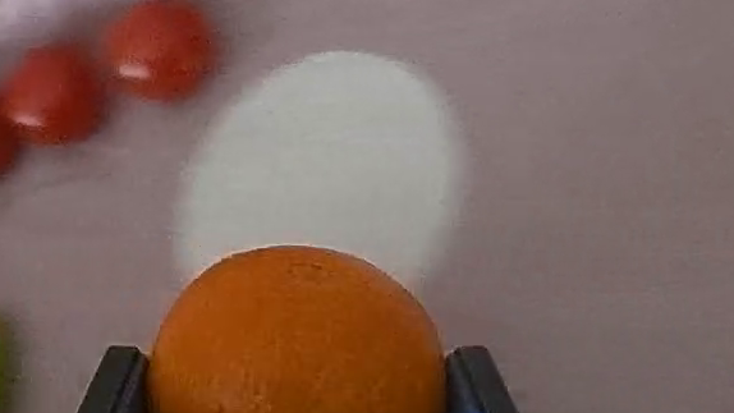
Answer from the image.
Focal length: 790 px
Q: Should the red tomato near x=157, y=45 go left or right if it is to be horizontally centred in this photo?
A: right
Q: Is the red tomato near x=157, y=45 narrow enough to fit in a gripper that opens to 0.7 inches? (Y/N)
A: N
